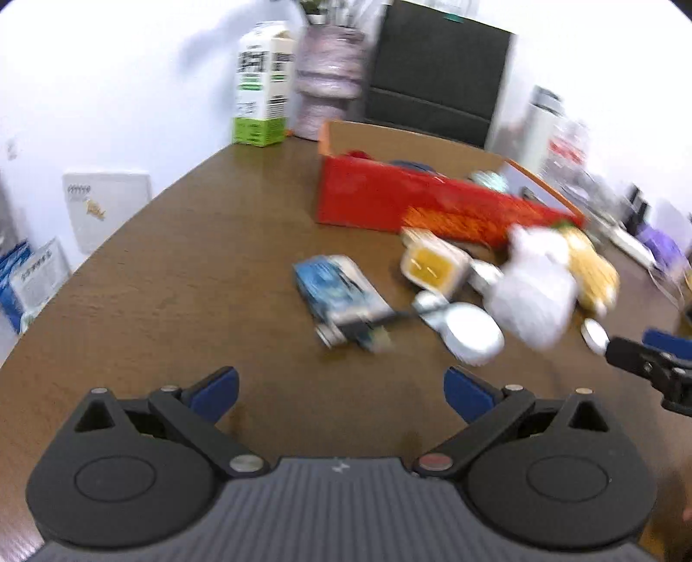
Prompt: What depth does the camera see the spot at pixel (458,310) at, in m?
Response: About 0.218 meters from the camera.

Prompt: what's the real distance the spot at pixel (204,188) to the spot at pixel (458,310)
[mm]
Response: Looks like 317 millimeters.

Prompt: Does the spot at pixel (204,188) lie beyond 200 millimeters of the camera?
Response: yes

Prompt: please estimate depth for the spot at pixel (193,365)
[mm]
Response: Its depth is about 169 millimeters.

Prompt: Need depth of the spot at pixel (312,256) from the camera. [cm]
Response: Its depth is about 27.0 centimeters.

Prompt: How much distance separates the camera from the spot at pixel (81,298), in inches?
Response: I'd estimate 7.4 inches.

